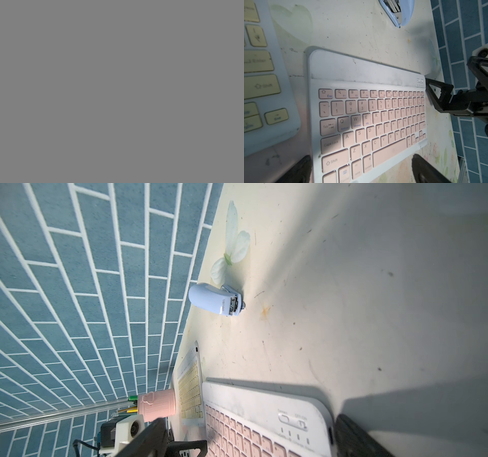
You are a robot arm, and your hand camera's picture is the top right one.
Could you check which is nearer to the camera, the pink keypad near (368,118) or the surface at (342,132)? The surface at (342,132), by the look of it.
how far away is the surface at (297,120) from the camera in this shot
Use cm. Around 8.6 centimetres.
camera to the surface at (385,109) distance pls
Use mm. Somewhere near 152 millimetres.
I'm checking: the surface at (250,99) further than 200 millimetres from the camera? No
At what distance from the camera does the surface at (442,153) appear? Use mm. 315 millimetres from the camera.
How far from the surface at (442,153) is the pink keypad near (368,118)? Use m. My estimate is 0.331 metres.
